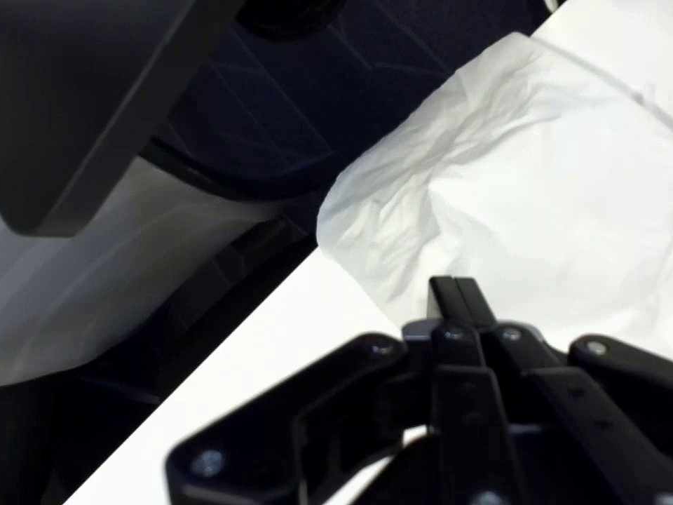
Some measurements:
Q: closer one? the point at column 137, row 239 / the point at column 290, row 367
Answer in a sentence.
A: The point at column 290, row 367 is nearer the lens.
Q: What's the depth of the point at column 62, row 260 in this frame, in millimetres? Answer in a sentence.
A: The camera is 491 mm from the point at column 62, row 260.
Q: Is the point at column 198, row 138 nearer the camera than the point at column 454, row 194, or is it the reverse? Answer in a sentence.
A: Pretty sure it's the point at column 454, row 194.
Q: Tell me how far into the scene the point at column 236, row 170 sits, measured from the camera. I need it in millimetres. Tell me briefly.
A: Roughly 1327 mm.
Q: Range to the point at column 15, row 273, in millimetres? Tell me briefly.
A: Roughly 478 mm from the viewpoint.
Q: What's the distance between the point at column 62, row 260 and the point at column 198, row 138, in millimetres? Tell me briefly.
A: approx 971 mm
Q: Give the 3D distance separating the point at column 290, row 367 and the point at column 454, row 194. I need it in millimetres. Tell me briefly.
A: Looks like 146 mm.
